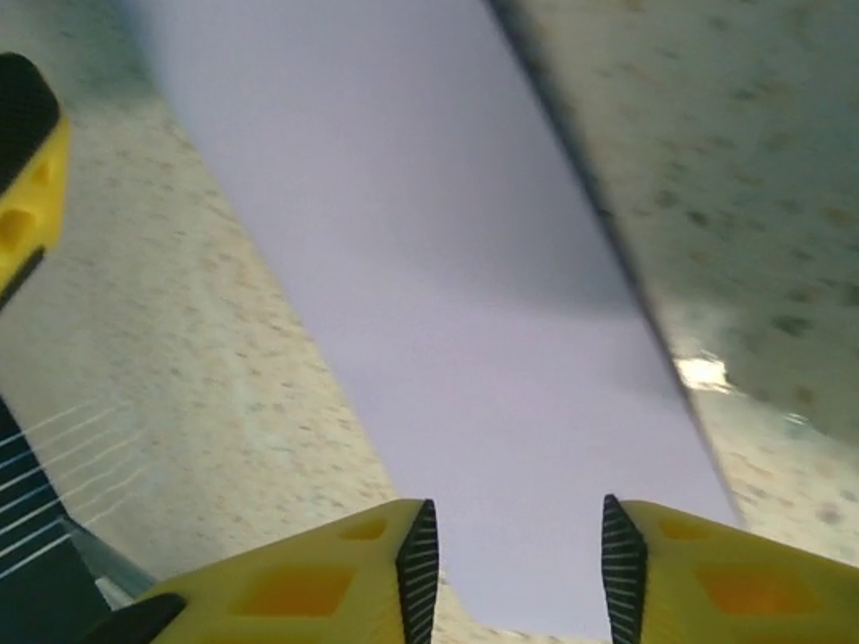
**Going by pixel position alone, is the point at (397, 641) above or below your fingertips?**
below

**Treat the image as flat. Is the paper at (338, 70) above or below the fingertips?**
above

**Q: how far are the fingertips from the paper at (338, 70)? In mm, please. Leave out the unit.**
95

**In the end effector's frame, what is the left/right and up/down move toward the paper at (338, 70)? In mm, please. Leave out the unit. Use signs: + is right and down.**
[-37, -58]

